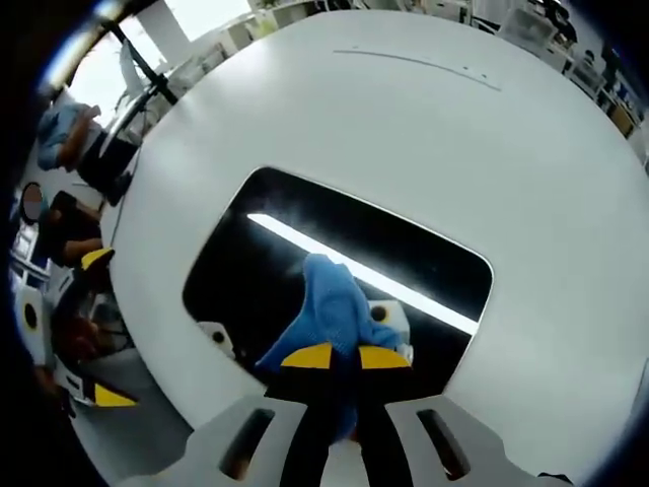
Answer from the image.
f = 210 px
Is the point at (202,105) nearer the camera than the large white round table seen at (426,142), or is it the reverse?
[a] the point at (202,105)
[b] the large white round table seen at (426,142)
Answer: b
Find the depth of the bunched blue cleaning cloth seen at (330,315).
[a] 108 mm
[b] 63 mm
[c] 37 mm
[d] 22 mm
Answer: a
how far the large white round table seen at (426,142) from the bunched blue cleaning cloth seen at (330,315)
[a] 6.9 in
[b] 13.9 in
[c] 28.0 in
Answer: a
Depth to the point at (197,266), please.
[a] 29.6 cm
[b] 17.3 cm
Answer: b
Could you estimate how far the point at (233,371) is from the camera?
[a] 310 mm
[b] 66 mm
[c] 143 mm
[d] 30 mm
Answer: c
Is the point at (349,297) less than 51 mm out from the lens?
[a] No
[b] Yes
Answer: a
